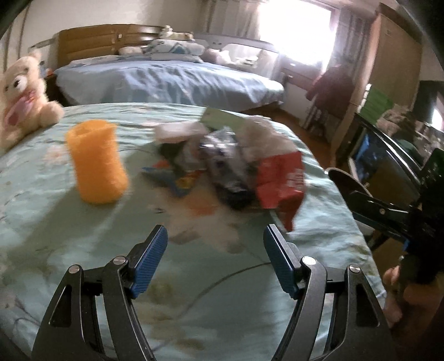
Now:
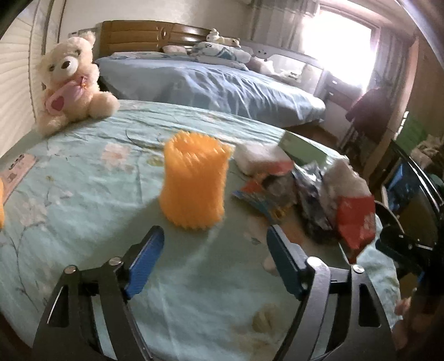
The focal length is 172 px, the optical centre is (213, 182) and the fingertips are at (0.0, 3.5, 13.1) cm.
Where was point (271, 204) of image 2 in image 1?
[178, 174]
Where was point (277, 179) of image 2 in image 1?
[182, 149]
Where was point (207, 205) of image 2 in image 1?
[103, 179]
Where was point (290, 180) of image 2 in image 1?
[197, 148]
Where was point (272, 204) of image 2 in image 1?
[177, 173]
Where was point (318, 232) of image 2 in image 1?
[231, 197]
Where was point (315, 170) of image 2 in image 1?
[223, 134]
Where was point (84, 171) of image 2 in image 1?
[31, 172]
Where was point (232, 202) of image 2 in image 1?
[141, 177]
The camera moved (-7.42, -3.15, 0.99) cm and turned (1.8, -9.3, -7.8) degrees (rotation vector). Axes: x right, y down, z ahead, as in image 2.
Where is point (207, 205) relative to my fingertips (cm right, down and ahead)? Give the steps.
Same point in image 1: (103, 179)
Lens distortion: too large to triangulate
Depth ≈ 14.0 cm
Right of the camera = (x − centre x) × depth / focal length = (207 − 213) × 14.0 / 172 = -0.5 cm
Down from the camera = (y − centre y) × depth / focal length = (205 − 182) × 14.0 / 172 = 1.9 cm
Offset = (right, down, depth) − fingertips = (-0.5, 1.9, 14.0) − (0.0, 3.5, 13.1) = (-0.5, -1.6, 0.9) cm
Would the fingertips close on that exact spot? maybe
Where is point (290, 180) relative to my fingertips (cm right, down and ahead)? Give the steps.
Same point in image 1: (197, 148)
Lens distortion: too large to triangulate
Depth ≈ 19.0 cm
Right of the camera ≈ 9.1 cm
Down from the camera ≈ -0.2 cm
Offset = (right, down, depth) − fingertips = (9.1, -0.2, 19.0) − (0.0, 3.5, 13.1) = (9.1, -3.7, 5.9) cm
Would the fingertips close on that exact spot? no
